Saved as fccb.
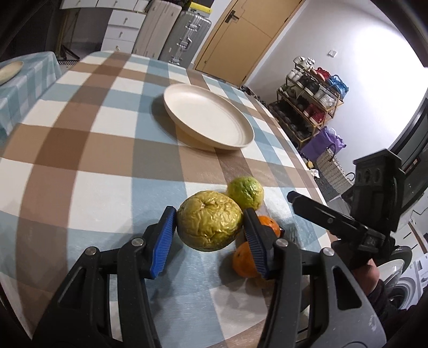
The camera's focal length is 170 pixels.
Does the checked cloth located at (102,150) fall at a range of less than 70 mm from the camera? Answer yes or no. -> No.
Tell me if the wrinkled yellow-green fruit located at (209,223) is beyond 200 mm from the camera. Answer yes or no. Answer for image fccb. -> No.
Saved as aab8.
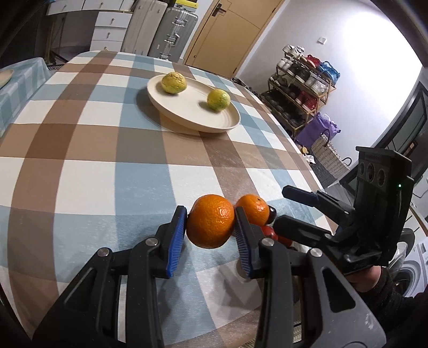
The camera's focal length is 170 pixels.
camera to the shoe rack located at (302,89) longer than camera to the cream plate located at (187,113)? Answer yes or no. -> Yes.
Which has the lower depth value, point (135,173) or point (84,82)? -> Point (135,173).
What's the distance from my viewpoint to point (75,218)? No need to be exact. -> 109 mm.
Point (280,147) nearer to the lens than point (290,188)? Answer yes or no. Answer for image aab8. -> No.
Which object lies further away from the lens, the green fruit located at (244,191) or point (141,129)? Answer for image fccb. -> Point (141,129).
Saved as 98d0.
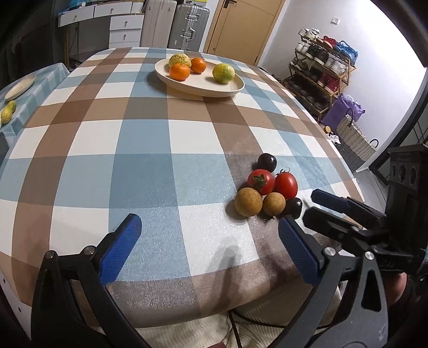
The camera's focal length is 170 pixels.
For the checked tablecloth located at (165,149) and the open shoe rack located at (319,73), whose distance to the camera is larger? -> The open shoe rack.
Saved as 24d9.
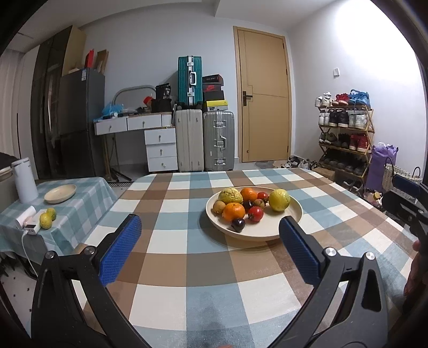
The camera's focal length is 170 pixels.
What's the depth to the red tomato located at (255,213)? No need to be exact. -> 290 mm.
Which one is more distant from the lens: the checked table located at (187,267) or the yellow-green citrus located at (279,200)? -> The yellow-green citrus.
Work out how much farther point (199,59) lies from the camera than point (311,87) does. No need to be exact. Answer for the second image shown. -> 812 mm.
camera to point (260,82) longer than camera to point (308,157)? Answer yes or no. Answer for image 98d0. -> Yes.
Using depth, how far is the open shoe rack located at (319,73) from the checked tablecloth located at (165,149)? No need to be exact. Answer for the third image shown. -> 1870 mm.
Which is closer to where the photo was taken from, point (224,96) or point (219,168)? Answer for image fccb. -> Point (219,168).
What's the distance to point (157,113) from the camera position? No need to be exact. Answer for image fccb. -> 266 mm.
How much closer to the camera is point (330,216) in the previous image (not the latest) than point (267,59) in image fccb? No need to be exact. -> 2063 mm.
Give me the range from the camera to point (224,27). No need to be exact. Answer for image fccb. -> 1638 mm.
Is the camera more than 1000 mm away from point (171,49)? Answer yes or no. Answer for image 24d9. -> Yes.
